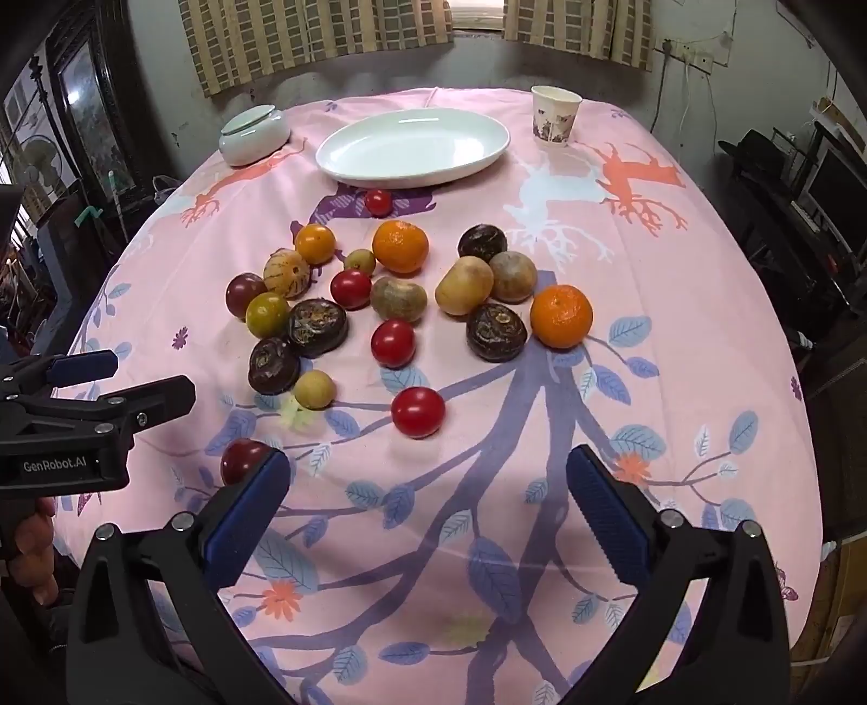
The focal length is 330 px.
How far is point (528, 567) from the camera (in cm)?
15.6
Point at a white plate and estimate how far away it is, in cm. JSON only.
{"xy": [426, 145], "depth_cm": 40.2}
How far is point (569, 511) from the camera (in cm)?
16.9
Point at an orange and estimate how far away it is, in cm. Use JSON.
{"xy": [561, 312], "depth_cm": 20.9}
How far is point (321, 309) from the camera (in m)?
0.238
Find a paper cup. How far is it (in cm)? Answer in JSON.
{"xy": [555, 106], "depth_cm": 32.8}
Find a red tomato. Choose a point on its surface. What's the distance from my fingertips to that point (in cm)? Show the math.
Where the fingertips would meet: pixel (432, 446), depth ≈ 12.9 cm
Red tomato: pixel (416, 407), depth ≈ 19.2 cm
Ahead = object depth - fingertip depth = 19.2 - 12.9 = 6.3 cm
Right of the fingertips ≈ -0.8 cm
Down from the fingertips ≈ -0.6 cm
Straight-line distance = √(ahead² + right² + down²) = √(6.3² + (-0.8)² + (-0.6)²) = 6.4 cm
